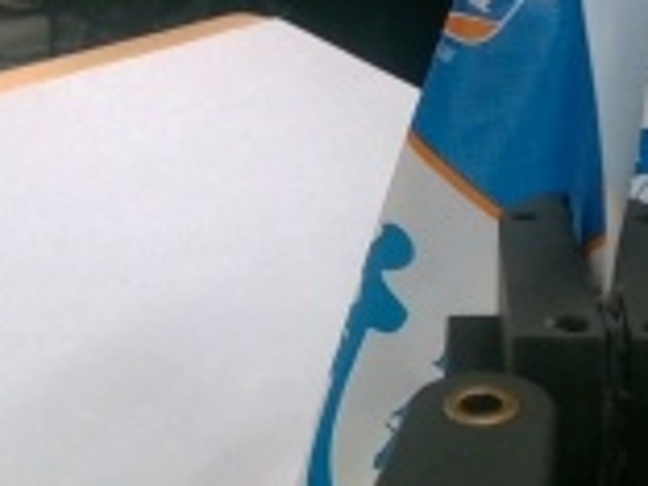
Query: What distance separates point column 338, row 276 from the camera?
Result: 42.2 centimeters
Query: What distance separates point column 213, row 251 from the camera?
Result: 42.6 centimeters
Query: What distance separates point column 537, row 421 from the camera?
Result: 7.3 centimeters
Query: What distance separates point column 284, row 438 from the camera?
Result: 33.9 centimeters
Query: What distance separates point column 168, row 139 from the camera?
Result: 49.9 centimeters
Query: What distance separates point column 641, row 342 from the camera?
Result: 8.2 centimeters
